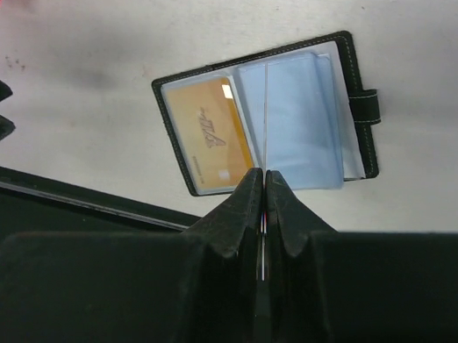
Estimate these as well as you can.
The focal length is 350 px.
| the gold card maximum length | 0.086 m |
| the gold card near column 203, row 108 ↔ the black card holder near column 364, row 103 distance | 0.117 m |
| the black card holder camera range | 0.221 m |
